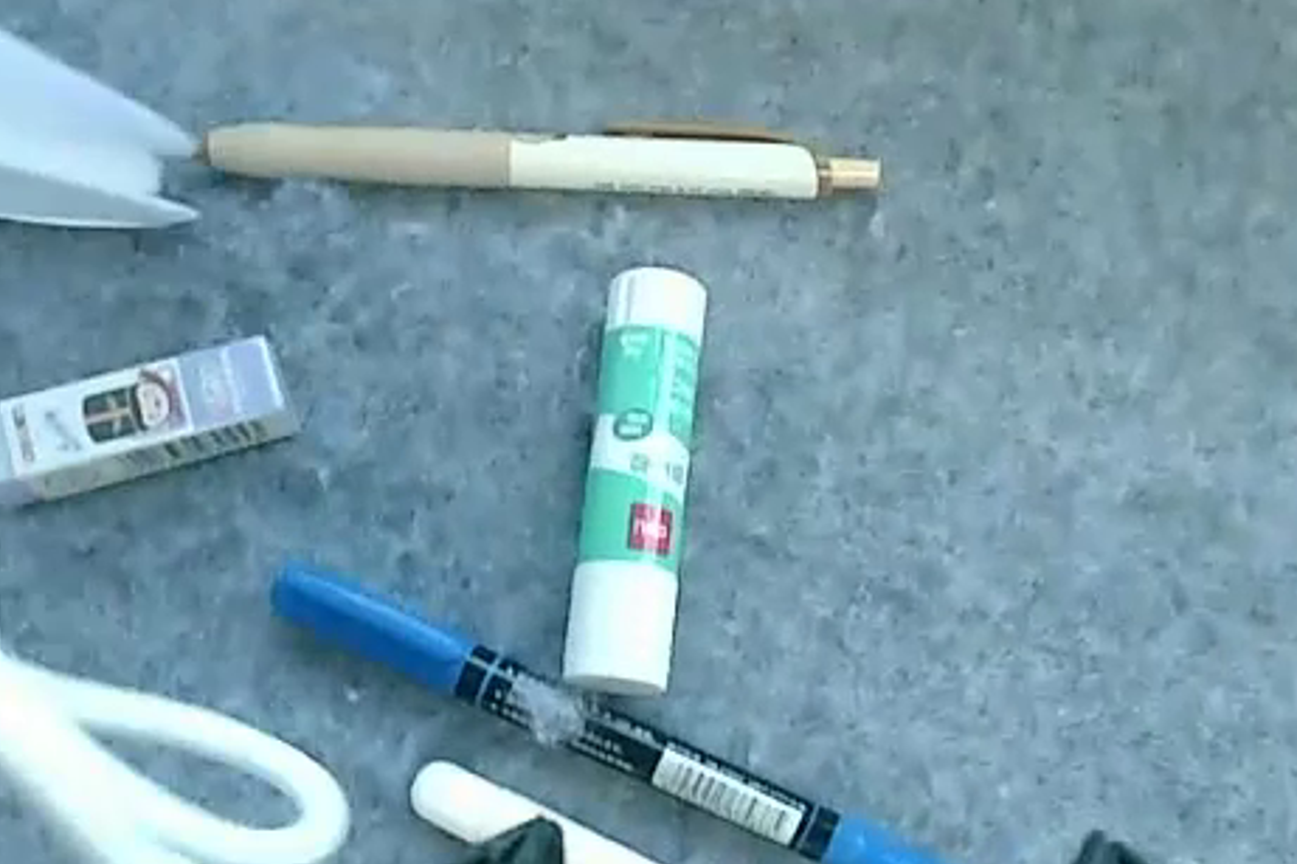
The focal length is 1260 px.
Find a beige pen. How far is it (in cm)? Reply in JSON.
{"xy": [533, 156], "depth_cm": 26.5}
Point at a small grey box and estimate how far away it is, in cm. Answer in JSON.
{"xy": [125, 417], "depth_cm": 24.2}
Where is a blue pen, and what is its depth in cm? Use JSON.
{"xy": [614, 744], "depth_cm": 23.6}
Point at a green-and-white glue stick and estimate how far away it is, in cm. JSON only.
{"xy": [640, 477], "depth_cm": 23.9}
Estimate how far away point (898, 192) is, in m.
0.27
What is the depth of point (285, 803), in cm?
24.2
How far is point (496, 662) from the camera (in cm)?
24.1
